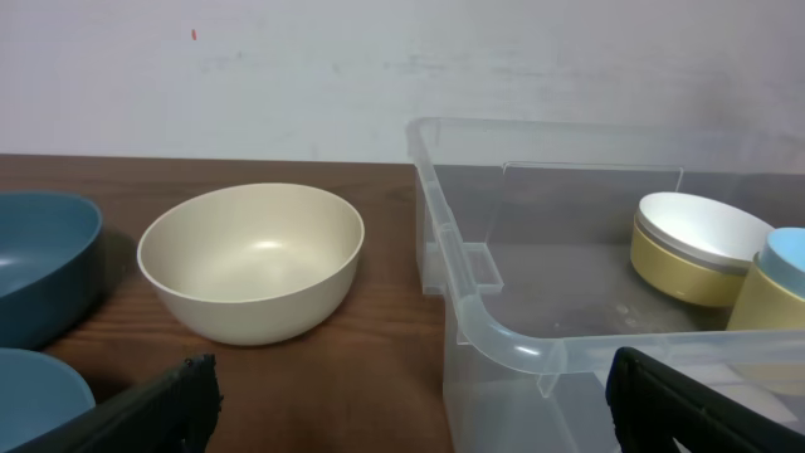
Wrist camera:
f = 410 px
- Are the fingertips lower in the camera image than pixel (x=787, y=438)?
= No
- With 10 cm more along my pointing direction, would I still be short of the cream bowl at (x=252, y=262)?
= Yes
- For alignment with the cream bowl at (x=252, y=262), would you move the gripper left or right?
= left
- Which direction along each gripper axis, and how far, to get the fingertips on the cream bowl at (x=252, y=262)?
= Left 13.8 cm / down 11.9 cm / forward 24.7 cm
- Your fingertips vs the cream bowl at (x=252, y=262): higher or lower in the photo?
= Lower
